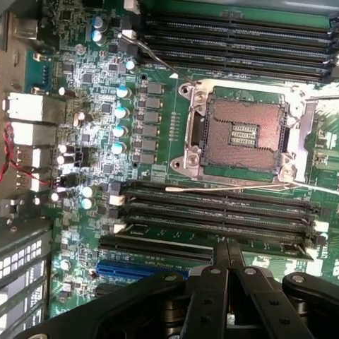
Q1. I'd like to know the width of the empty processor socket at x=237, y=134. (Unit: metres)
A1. 0.065m

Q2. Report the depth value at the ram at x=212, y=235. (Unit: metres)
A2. 0.212m

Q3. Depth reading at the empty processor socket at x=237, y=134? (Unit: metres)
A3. 0.207m

